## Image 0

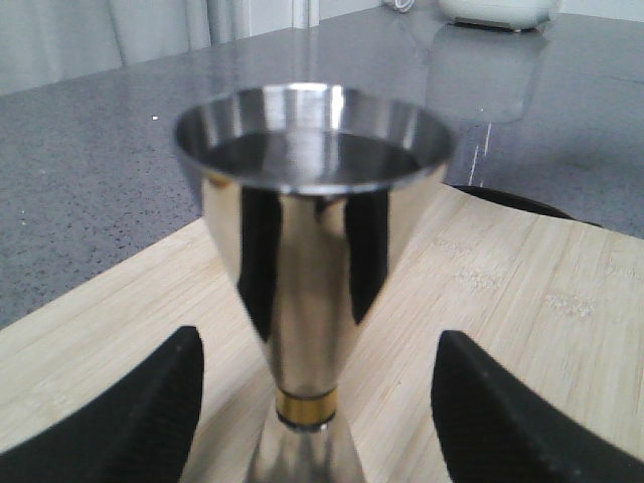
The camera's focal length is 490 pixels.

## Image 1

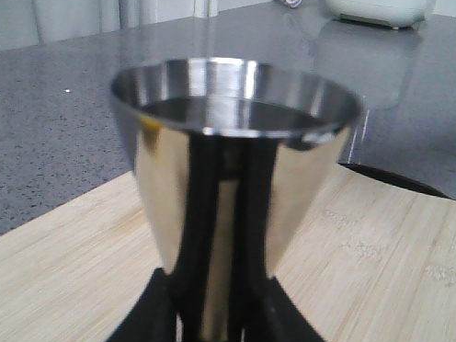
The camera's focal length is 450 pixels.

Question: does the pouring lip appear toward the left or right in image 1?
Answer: right

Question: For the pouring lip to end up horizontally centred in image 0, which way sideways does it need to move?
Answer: left

